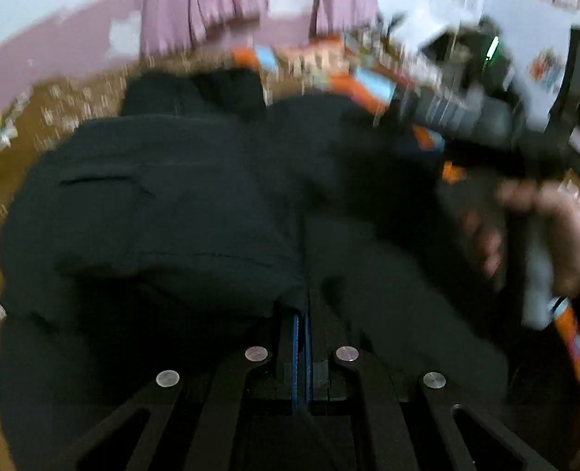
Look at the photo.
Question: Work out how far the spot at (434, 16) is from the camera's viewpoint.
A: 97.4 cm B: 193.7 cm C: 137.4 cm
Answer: A: 97.4 cm

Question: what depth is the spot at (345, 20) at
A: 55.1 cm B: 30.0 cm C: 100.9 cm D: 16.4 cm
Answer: C: 100.9 cm

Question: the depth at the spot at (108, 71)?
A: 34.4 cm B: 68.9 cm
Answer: B: 68.9 cm

